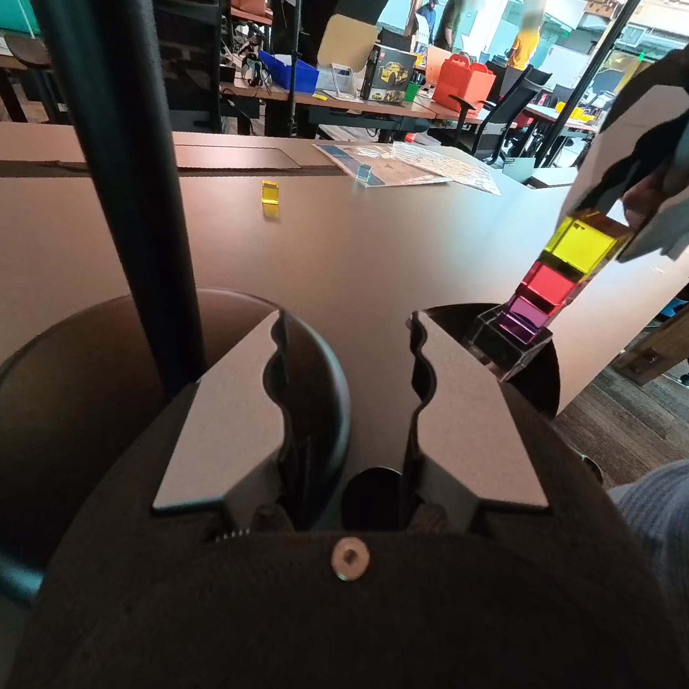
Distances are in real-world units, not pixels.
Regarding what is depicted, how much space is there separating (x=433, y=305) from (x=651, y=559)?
302mm

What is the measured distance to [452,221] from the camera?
23.92 inches

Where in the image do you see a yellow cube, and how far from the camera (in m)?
(581, 242), 0.148 m

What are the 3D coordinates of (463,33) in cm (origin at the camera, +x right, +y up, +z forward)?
(180.5, 470.4, 466.3)

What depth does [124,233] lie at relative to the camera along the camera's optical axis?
126 mm

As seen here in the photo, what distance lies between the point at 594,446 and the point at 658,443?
0.409m

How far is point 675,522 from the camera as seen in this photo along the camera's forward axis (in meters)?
0.153

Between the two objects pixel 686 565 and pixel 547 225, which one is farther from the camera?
pixel 547 225

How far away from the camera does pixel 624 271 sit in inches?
25.12

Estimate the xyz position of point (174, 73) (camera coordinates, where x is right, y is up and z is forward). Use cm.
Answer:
(-57.8, 93.1, 109.1)

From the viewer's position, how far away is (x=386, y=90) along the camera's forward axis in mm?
2043

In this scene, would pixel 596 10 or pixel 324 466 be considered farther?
pixel 596 10

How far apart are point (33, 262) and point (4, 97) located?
180.6 centimetres

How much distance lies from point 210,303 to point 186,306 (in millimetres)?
126

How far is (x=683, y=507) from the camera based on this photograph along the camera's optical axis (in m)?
0.155

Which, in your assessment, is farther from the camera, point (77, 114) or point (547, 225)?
point (547, 225)

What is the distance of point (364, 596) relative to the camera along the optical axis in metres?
0.046

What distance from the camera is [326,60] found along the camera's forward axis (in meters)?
1.774
